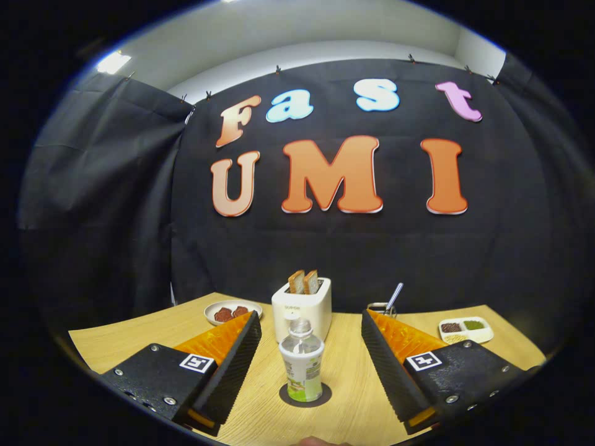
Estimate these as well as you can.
How far apart, point to point, are the white toaster located at (301,310) and the small metal cup-like vessel located at (379,306)? (in mm) 249
Which one is more distant from the lens: the small white tray located at (465,329) or the plate located at (232,311)? plate
Which object, the small metal cup-like vessel located at (379,306) or the white toaster located at (301,310), has more distance to the camera? small metal cup-like vessel
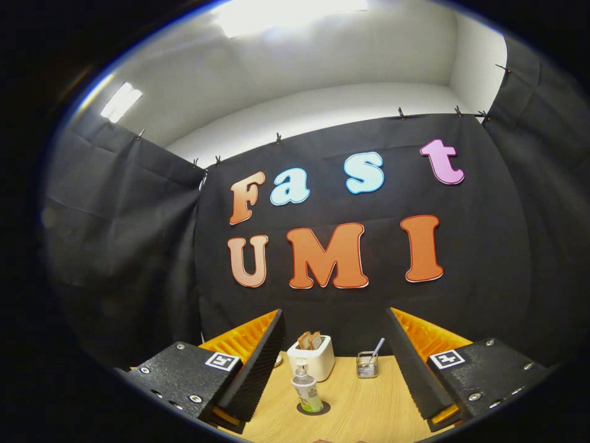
How far apart, point to point, are the white toaster located at (313,358) and point (380,189)? (in mm) 744
Which one is more distant from the lens: point (189,183) or the white toaster located at (313,358)? point (189,183)
Which object, point (260,274) or point (325,295), has more distance to the camera? point (260,274)
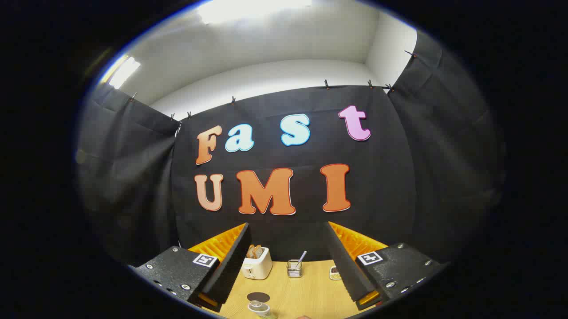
How far apart, point to point, are point (389,236) and point (248,73)? (in mm) 2435
Which one is more distant from the lens: the white toaster located at (258,264) or point (384,204)? point (384,204)
Which object, point (358,203) or point (186,224), has more distance to the camera? point (186,224)
